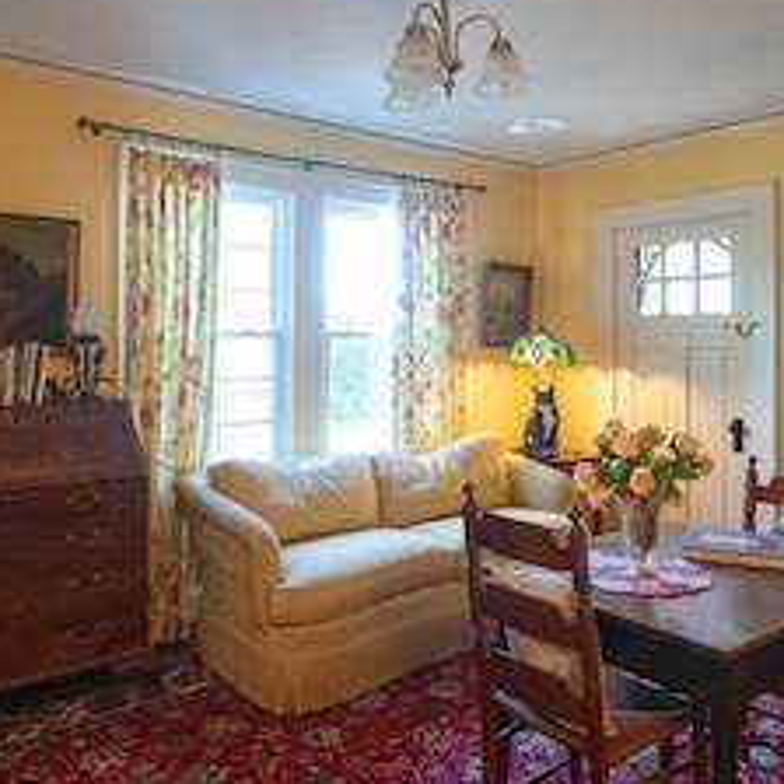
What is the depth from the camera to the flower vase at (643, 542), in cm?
223.4
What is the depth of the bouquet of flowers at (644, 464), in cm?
222.9
